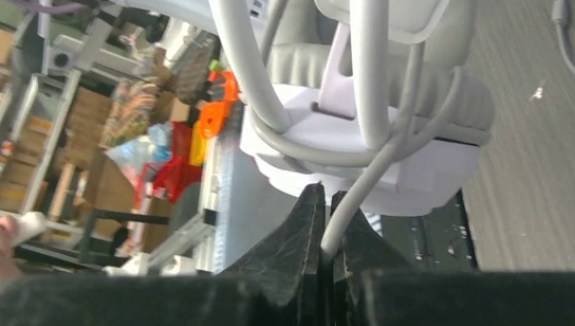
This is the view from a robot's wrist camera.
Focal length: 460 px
**Judging from the image, how far is the spot at <114, 164> from the spot at <378, 41> in m? Number only.**
3.64

**What depth would a depth sensor at the camera report for the spot at <114, 164> in m? Number only.**
3.50

**Please estimate how far the spot at <148, 177> lies from the spot at <1, 58>. [m] Number only.**
1.57

**between the spot at <148, 177> and the spot at <378, 41> which is further from camera**
spot at <148, 177>

**Which has the larger depth value, the spot at <298, 255> or the spot at <183, 143>?**
spot at <183, 143>

**Identify whichever of the spot at <440, 260> and the spot at <1, 58> lies farther from the camera.**
spot at <1, 58>

**How far is the spot at <298, 255> away from the spot at <440, 260> in m? Number only.**
0.37

